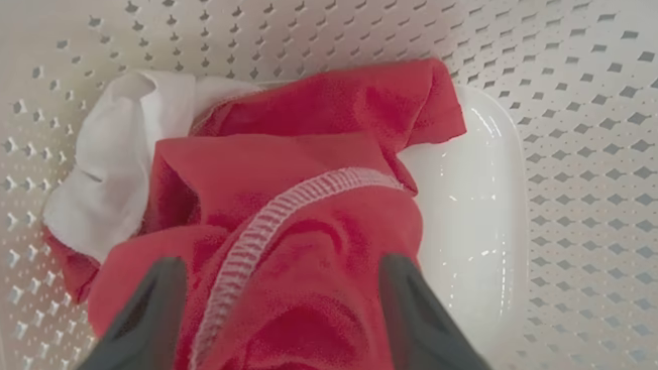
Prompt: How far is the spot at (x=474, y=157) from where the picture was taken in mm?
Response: 276mm

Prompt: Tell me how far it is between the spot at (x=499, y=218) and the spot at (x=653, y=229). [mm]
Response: 79mm

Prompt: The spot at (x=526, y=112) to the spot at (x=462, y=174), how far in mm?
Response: 47mm

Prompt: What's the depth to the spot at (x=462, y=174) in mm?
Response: 276mm

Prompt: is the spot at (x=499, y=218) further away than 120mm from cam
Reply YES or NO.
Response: YES

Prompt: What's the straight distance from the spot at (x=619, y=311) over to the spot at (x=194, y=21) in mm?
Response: 215mm

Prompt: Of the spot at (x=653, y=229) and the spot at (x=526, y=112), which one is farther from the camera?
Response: The spot at (x=526, y=112)

